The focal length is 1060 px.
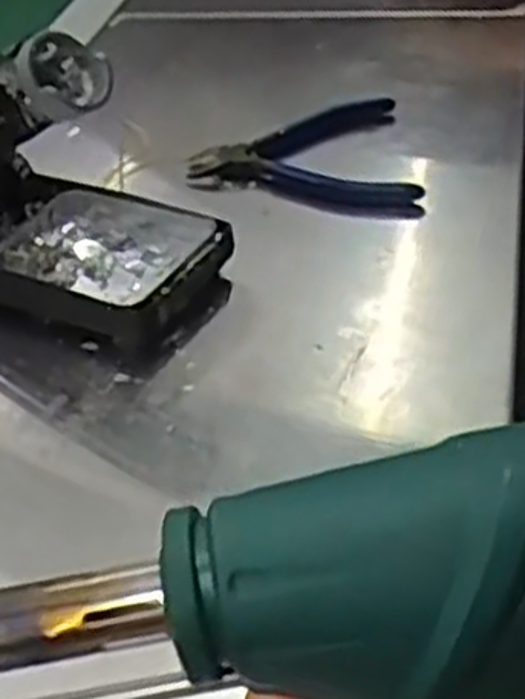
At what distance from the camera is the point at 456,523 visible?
0.153 meters

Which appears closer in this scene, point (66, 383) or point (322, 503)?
point (322, 503)

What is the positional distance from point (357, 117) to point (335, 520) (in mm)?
481

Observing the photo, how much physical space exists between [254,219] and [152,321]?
4.43 inches

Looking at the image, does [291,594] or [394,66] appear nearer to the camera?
[291,594]

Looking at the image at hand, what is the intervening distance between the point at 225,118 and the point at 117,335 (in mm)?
414

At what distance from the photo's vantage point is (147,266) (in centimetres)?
49.9

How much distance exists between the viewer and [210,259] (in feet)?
1.581

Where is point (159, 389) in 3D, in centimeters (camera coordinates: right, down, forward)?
(-4.2, 1.6, 44.2)

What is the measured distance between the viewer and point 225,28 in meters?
0.774

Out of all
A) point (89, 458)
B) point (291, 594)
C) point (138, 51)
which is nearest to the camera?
point (291, 594)

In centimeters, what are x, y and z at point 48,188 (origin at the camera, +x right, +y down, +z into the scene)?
(-10.9, -8.2, 54.4)

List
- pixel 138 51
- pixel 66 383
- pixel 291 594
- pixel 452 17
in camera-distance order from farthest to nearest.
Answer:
pixel 138 51 → pixel 452 17 → pixel 66 383 → pixel 291 594

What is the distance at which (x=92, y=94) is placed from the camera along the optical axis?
44.3 centimetres

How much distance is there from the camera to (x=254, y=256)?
20.31 inches

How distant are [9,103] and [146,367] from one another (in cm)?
12.4

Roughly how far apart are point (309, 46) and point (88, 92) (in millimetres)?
338

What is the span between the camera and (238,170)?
1.893 ft

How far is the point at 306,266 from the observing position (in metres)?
0.523

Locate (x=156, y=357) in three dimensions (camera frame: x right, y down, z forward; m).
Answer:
(-0.046, 0.003, 0.462)

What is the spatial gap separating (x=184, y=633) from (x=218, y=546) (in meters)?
0.013

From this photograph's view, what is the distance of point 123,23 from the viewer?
2.670 feet

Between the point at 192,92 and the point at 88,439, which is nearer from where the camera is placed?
the point at 88,439
